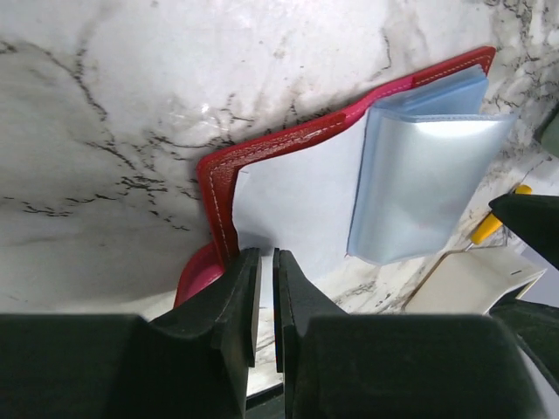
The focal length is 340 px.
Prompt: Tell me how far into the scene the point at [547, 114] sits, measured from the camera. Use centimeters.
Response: 27.7 centimeters

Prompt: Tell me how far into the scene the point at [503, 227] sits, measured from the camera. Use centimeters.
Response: 43.1 centimeters

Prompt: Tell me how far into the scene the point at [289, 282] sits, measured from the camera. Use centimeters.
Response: 10.2 centimeters

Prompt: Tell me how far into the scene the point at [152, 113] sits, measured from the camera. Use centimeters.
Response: 9.3 centimeters

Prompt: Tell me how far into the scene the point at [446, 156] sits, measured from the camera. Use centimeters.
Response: 14.4 centimeters

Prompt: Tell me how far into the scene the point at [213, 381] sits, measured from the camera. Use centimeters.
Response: 6.1 centimeters

